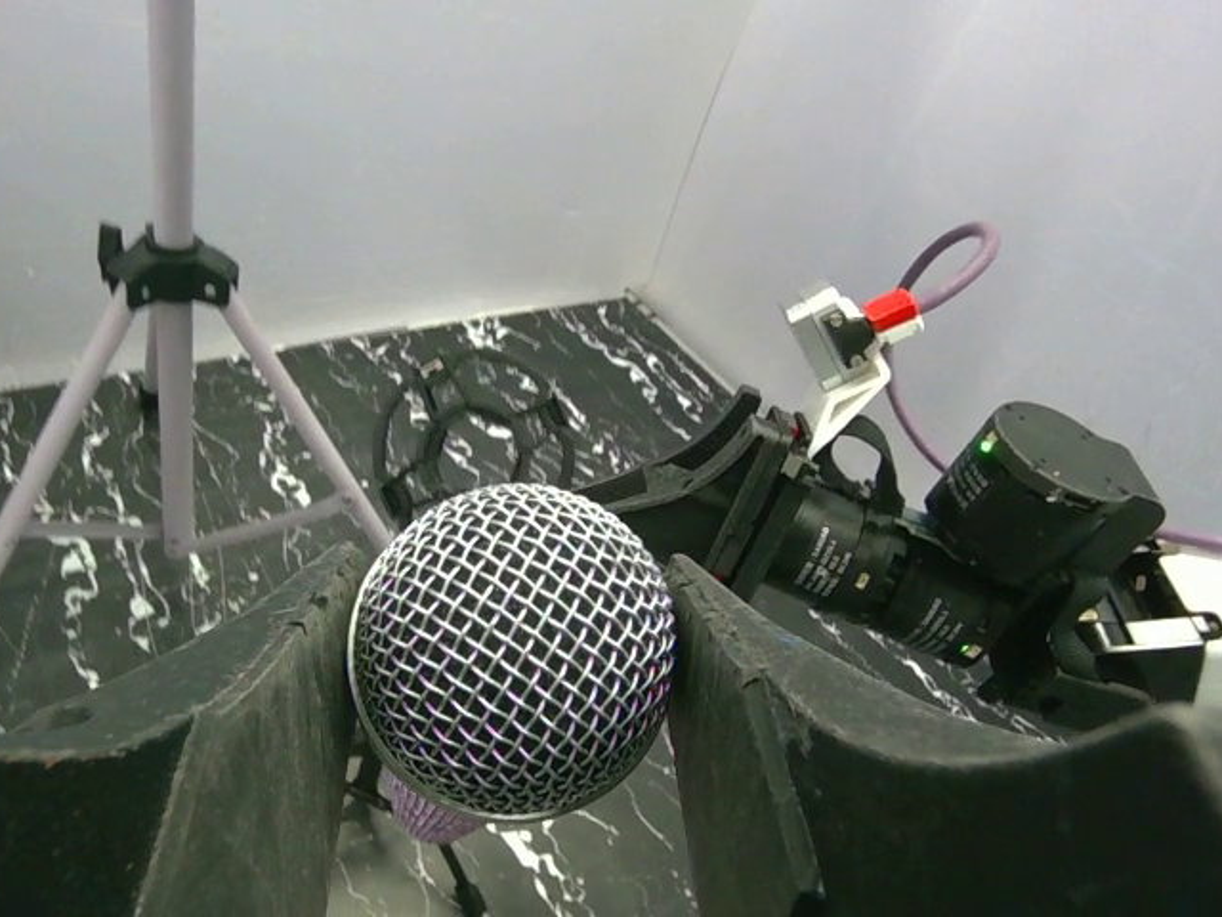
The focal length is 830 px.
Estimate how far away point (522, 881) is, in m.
0.509
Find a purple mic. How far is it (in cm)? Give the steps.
Position in the image: (514, 616)
Edges: (473, 492), (554, 815)
Size in the image = √((554 − 473)² + (815 − 492)²) = 333 px
Actual size ≈ 4.7 cm
Depth = focal length × actual size ÷ size in the image = 830 × 4.7 ÷ 333 = 11.7 cm
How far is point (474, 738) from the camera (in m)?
0.109
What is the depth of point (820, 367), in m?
0.347
